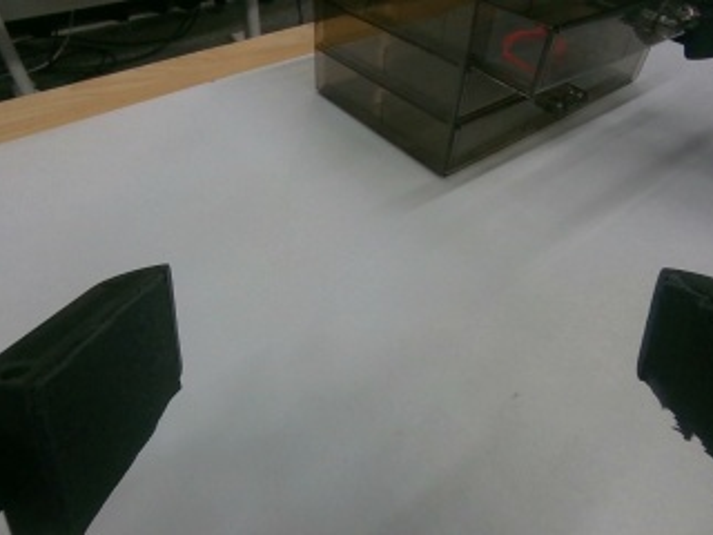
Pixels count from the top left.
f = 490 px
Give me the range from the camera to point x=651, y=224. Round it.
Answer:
From the lens, point x=651, y=224 is about 28 cm away.
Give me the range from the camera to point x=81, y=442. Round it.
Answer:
From the lens, point x=81, y=442 is about 6 cm away.
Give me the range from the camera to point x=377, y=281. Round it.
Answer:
From the lens, point x=377, y=281 is about 24 cm away.
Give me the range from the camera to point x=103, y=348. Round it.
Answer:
From the lens, point x=103, y=348 is about 7 cm away.
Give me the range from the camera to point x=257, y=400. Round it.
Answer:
From the lens, point x=257, y=400 is about 19 cm away.
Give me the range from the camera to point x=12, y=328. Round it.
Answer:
From the lens, point x=12, y=328 is about 21 cm away.
